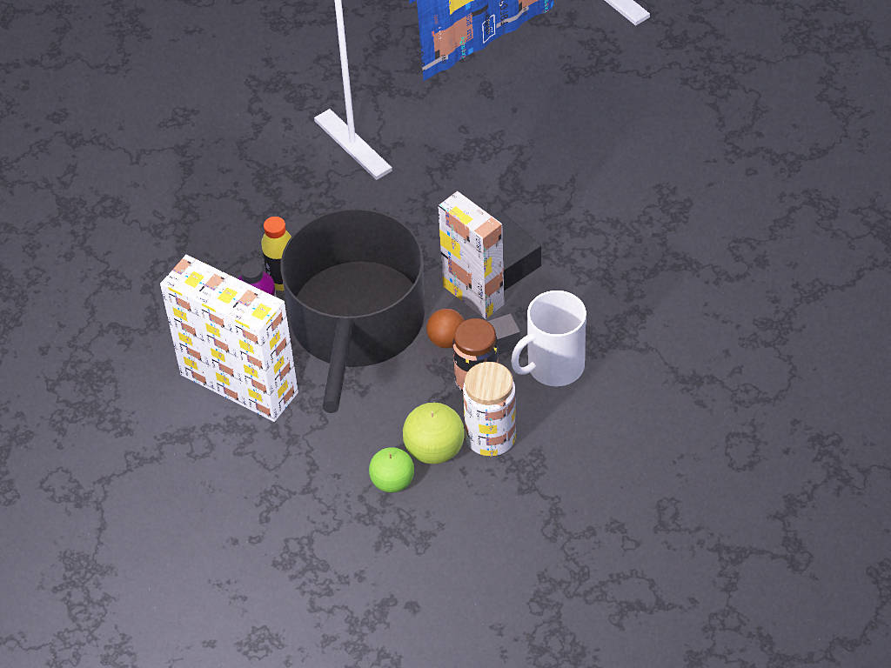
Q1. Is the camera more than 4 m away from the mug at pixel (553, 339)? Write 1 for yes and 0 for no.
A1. 0

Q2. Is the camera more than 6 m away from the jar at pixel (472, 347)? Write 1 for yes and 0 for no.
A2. 0

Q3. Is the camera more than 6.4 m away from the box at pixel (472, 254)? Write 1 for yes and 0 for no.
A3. 0

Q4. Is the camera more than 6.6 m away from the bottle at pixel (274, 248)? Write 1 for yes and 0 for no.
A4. 0

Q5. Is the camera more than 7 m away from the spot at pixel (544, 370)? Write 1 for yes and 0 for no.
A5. 0

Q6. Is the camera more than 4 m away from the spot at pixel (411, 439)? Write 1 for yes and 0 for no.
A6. 0

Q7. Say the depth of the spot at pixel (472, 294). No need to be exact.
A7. The camera depth at the spot at pixel (472, 294) is 3.0 m.

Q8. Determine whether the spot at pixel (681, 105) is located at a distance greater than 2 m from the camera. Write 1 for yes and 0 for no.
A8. 1

